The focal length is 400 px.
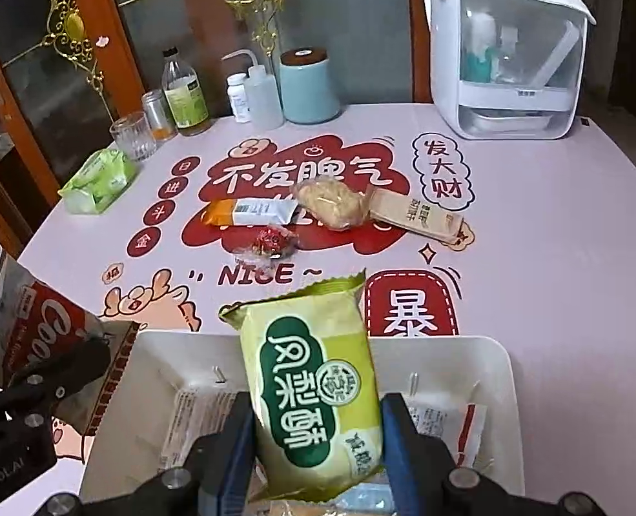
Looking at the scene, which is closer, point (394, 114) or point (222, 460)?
point (222, 460)

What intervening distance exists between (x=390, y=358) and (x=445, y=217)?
239mm

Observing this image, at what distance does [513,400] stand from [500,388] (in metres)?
0.028

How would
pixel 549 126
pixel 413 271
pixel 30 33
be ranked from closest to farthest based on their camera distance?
pixel 413 271 → pixel 549 126 → pixel 30 33

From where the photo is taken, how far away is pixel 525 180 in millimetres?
534

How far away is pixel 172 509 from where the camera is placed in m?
0.062

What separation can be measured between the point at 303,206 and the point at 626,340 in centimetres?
43.2

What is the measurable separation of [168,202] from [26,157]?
0.761m

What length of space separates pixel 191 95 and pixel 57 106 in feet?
1.573

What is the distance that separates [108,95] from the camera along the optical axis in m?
0.817

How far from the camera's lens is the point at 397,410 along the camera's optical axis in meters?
0.101

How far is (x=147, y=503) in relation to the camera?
0.062 meters

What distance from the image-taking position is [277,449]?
0.098m

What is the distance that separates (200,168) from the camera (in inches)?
26.07

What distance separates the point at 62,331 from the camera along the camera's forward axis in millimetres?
145

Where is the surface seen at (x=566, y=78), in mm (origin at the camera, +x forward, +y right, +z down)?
(520, 414, -316)

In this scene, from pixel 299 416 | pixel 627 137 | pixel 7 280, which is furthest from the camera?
pixel 627 137

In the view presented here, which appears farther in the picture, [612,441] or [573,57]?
[573,57]

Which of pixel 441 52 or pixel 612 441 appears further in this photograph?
pixel 441 52

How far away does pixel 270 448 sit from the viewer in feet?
0.323

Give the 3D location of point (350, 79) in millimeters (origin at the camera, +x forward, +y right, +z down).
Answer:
(771, 68, -378)

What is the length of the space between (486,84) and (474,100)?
3.5cm

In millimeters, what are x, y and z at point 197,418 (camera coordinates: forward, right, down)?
(293, -99, 129)
